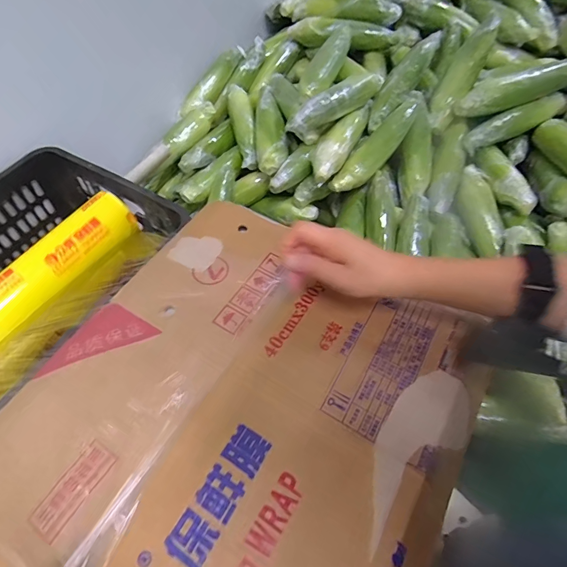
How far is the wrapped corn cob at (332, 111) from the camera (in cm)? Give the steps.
Edges: (293, 133), (374, 73)
Physical size ≈ 20.2 cm
Apparent size = √((374 − 293)² + (133 − 73)²) = 101 px
Focal length ≈ 390 px
Depth = focal length × physical size / apparent size = 390 × 20.2 / 101 = 78.0 cm
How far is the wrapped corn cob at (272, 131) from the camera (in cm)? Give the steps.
Edges: (267, 86), (271, 176)
Physical size ≈ 19.0 cm
Apparent size = √((271 − 267)² + (176 − 86)²) = 90 px
Depth = focal length × physical size / apparent size = 390 × 19.0 / 90 = 82.3 cm
